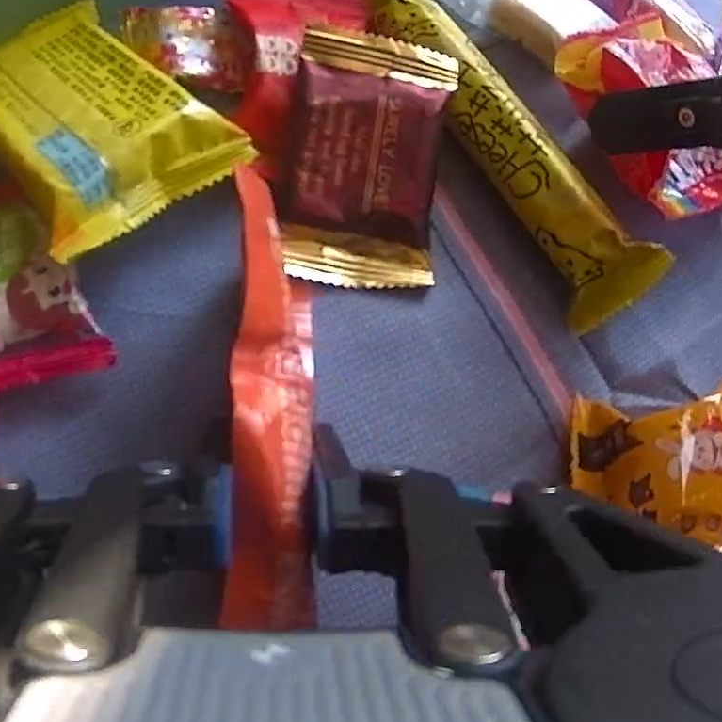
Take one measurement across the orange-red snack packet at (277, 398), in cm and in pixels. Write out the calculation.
Actual size ≈ 1.6 cm
Endpoints: (229, 397), (314, 399)
Apparent size = √((314 - 229)² + (399 - 397)²) = 85 px
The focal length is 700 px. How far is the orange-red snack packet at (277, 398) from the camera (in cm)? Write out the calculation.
Depth = focal length × actual size / apparent size = 700 × 1.6 / 85 = 13.2 cm
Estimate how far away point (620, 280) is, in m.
0.179
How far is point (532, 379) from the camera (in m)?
0.184
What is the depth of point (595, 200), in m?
0.182
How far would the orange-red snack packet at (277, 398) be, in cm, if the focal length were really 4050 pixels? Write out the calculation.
Depth = focal length × actual size / apparent size = 4050 × 1.6 / 85 = 76.2 cm
